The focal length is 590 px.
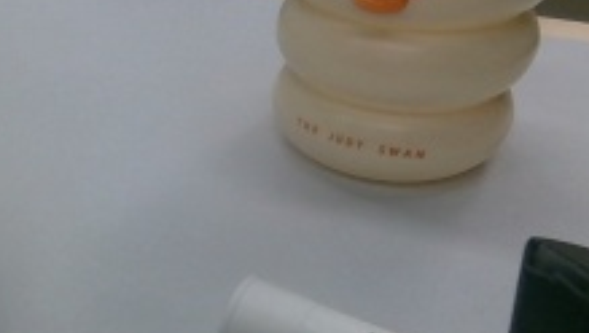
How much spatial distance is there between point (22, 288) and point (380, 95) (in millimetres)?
147

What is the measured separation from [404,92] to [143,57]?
18.2 cm

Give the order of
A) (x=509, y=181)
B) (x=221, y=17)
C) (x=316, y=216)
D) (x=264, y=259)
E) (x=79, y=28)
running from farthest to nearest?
(x=221, y=17) > (x=79, y=28) > (x=509, y=181) > (x=316, y=216) > (x=264, y=259)

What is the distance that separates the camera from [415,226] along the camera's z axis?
0.752 feet

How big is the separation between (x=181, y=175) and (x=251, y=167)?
31 mm

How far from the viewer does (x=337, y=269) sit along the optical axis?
20.5 cm

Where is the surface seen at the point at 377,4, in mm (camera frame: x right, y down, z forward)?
(26, -53, 206)

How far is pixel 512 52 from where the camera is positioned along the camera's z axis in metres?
0.232

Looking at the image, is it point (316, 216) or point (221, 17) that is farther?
point (221, 17)

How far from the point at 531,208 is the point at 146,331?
157 millimetres

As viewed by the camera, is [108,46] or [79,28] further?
[79,28]

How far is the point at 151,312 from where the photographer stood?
7.11 inches

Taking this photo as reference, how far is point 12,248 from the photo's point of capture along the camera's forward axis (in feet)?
0.655

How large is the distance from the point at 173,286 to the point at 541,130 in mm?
197

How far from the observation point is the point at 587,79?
0.352 m

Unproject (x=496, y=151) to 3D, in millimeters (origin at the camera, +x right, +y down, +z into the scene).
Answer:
(81, -5, 260)

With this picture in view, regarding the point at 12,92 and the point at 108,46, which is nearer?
the point at 12,92

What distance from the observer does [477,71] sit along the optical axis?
226 millimetres

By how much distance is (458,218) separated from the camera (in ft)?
0.772

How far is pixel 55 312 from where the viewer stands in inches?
6.95

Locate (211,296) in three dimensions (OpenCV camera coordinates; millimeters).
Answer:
(-28, 43, 189)

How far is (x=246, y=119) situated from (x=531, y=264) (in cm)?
20.9

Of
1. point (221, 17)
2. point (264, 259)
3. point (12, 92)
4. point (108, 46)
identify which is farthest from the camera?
point (221, 17)
